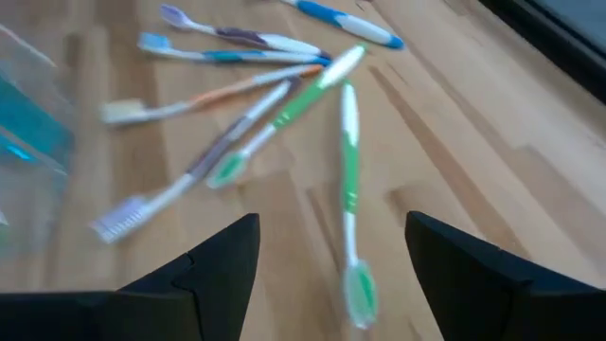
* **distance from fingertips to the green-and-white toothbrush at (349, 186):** 96 mm
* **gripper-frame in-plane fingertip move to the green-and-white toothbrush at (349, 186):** 16 mm to the right / 26 mm down
